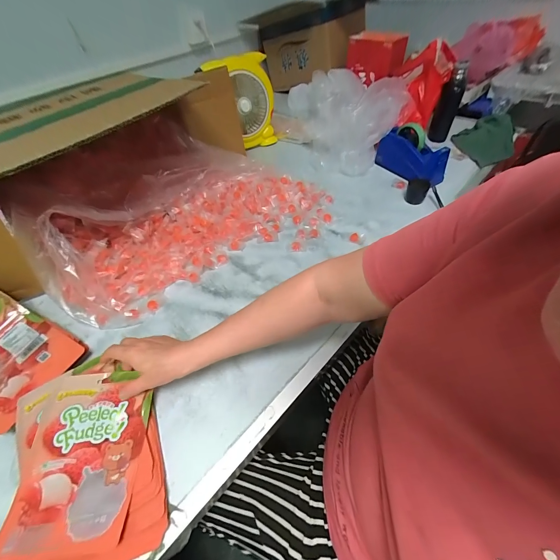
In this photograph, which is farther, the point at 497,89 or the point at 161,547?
the point at 497,89

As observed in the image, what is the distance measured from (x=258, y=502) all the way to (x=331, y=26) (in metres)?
1.49

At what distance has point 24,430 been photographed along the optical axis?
401 mm

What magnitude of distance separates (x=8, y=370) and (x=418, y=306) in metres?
0.64

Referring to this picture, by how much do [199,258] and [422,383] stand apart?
511 mm

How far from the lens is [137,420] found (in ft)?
1.34

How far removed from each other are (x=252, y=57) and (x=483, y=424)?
3.375 feet

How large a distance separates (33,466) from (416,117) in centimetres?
118.4

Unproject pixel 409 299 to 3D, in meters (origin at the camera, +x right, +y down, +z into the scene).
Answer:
(0.125, 0.019, 0.259)

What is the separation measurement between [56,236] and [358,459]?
2.004 ft

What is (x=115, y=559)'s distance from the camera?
0.32 metres

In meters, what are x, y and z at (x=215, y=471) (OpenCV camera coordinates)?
(-0.091, 0.269, 0.377)

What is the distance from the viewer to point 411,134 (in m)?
0.75

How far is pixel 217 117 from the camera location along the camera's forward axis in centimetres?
72.9

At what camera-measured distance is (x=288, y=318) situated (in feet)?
1.26

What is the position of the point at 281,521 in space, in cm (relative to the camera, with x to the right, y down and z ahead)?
(0.2, 35.8, 39.8)

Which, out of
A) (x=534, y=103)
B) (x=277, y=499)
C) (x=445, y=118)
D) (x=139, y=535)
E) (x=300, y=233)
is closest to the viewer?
(x=139, y=535)

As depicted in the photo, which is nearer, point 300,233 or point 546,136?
point 300,233

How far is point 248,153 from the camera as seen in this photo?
3.248 feet

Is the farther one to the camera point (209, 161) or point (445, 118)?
point (445, 118)

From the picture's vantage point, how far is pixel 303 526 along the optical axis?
15.11 inches

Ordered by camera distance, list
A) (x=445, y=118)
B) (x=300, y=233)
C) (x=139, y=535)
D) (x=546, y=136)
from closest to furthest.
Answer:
(x=139, y=535) < (x=300, y=233) < (x=546, y=136) < (x=445, y=118)

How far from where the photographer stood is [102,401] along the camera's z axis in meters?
0.42
